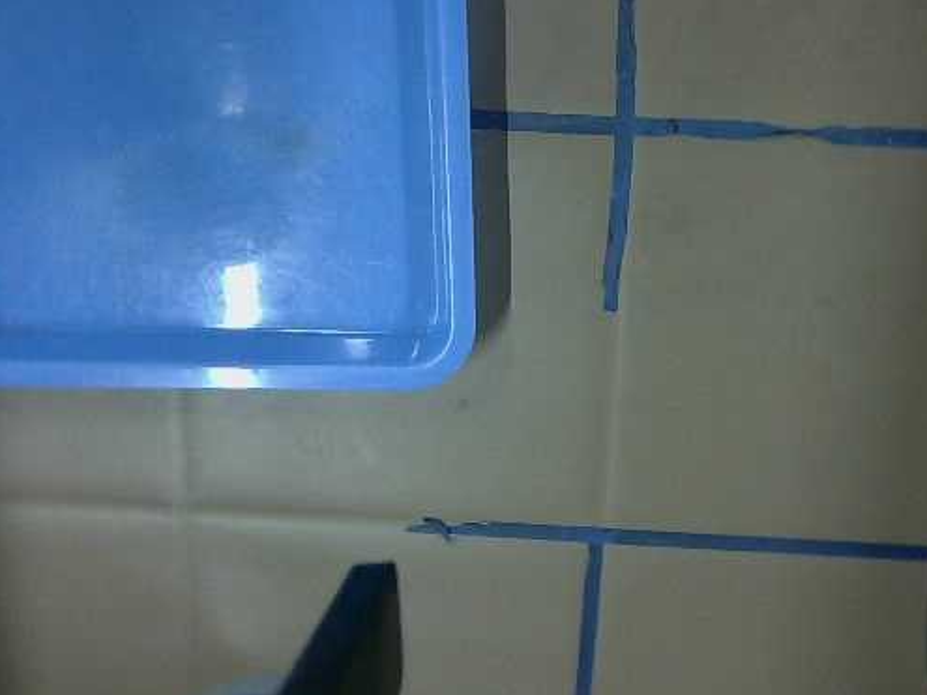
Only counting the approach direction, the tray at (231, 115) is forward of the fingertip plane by 12.5 in.
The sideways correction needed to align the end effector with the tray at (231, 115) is 8.2 in to the left.
